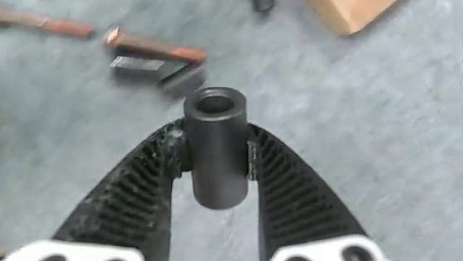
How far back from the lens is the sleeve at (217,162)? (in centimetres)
Along the camera's viewing axis, the sleeve at (217,162) is 11.9 cm out.
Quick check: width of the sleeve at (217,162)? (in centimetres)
The breadth of the sleeve at (217,162) is about 1.8 cm.
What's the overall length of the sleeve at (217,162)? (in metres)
Judging from the image, the sleeve at (217,162) is about 0.042 m long.
